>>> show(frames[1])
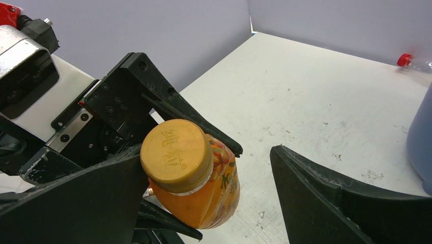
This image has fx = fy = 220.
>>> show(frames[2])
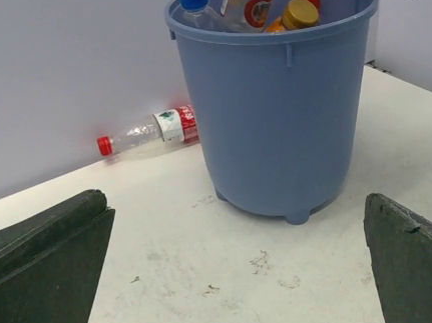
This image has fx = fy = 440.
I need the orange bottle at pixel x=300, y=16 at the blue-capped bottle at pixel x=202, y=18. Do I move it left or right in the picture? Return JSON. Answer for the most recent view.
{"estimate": "left"}
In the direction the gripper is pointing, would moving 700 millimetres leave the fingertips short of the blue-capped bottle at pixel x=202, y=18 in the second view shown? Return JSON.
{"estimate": false}
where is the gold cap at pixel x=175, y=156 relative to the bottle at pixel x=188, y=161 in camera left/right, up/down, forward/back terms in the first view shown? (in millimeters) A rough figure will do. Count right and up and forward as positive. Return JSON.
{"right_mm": -7, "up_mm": 2, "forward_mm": 3}
